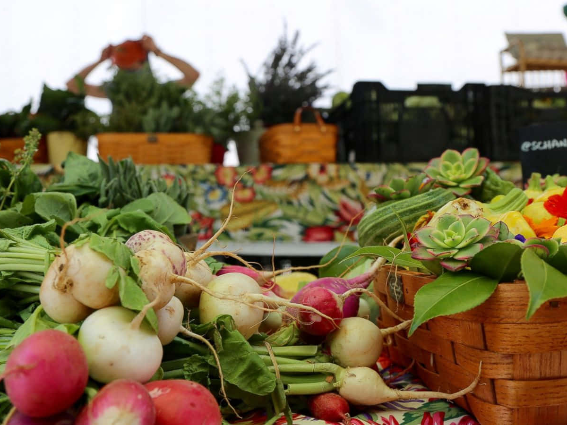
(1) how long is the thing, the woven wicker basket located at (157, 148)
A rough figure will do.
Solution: approximately 0.3 meters
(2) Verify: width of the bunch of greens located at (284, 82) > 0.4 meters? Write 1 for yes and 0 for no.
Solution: 0
